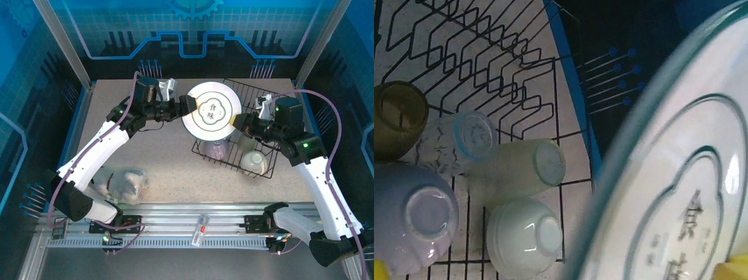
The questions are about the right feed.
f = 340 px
Q1. In this picture, how far from the camera is the lilac bowl seen at (403, 220)? (in cm) Round it. Just the number.
A1. 29

Q2. which one closer to camera, the white bowl seen at (521, 238) or the brown cup seen at (386, 120)?
A2. brown cup

Q3. Which object lies further away from the lens, the point at (644, 18) or the point at (642, 113)?
A3. point at (644, 18)

Q4. Give the depth of the point at (607, 33) relative to the camera. (in cm) Round it. Just the number.
A4. 75

Q5. What distance is there between the white bowl seen at (521, 238) and the brown cup seen at (386, 120)? (in cm) Round it. Just the number.
A5. 21

Q6. Checking: how far is the point at (437, 97) from my camera right now? (in cm) Round it. Just the number.
A6. 46

Q7. Give the depth of the point at (707, 94) relative to the camera. (in cm) Round it. Just the number.
A7. 12

Q8. How far is the point at (723, 63) from where the picture was taken? (in cm) Round it. Just the number.
A8. 12

